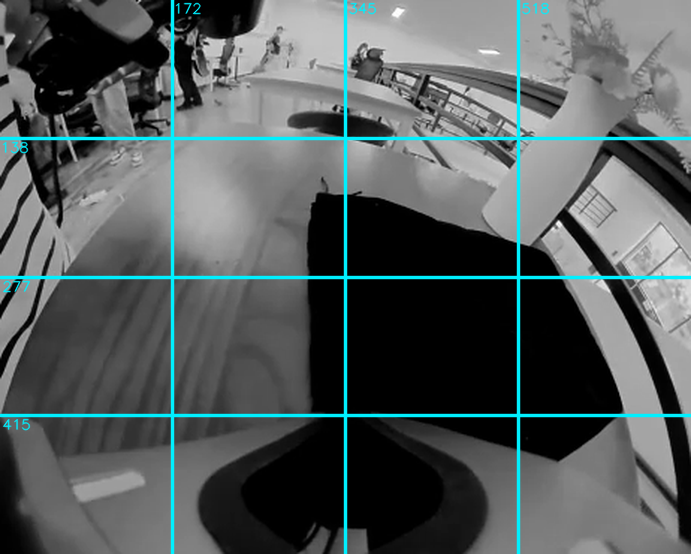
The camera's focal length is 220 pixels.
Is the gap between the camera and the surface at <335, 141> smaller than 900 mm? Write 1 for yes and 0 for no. 1
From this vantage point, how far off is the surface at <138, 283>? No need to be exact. 138 mm
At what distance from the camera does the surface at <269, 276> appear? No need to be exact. 168 mm
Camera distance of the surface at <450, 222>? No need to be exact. 280 mm
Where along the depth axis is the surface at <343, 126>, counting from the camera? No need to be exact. 1049 mm
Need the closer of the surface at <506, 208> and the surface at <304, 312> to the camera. the surface at <304, 312>
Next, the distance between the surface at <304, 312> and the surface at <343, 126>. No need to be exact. 1188 mm
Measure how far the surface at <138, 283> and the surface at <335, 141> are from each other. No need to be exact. 379 mm
